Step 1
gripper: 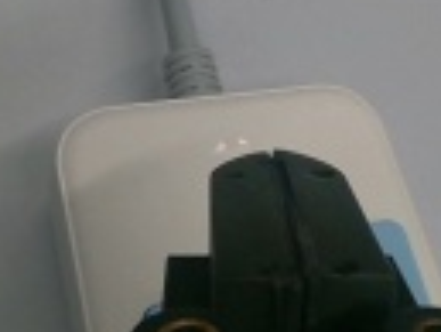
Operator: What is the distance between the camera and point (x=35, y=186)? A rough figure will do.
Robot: around 167 millimetres
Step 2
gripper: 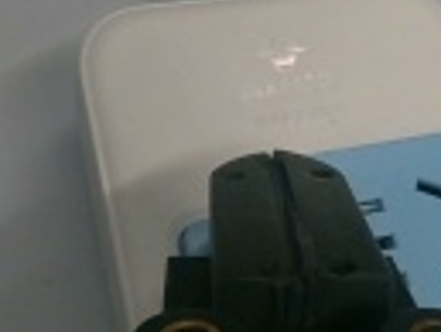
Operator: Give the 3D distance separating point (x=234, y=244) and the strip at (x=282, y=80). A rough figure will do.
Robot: around 52 millimetres
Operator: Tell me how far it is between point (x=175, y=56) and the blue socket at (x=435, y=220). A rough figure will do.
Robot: around 51 millimetres
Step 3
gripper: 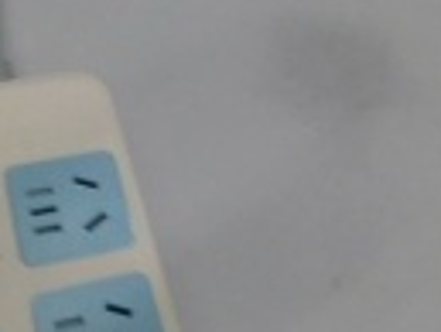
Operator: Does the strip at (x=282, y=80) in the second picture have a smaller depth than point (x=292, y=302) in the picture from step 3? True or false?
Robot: true
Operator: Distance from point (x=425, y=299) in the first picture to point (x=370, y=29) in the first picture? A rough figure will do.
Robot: around 93 millimetres
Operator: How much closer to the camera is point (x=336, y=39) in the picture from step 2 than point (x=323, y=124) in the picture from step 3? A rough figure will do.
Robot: 161 millimetres
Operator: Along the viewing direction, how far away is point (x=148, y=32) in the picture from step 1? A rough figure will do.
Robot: around 191 millimetres
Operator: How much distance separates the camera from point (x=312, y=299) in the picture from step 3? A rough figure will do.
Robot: around 257 millimetres
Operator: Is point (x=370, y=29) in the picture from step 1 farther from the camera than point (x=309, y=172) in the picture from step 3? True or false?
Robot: false
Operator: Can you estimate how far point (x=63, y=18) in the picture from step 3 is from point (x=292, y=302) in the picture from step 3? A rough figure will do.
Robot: around 143 millimetres
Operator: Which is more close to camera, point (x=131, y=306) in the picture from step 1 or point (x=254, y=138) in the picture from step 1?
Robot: point (x=131, y=306) in the picture from step 1
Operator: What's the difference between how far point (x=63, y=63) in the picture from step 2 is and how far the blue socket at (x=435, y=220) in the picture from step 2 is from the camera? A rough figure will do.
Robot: around 32 millimetres
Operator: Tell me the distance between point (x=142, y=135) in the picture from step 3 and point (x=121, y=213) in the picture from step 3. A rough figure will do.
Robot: around 58 millimetres
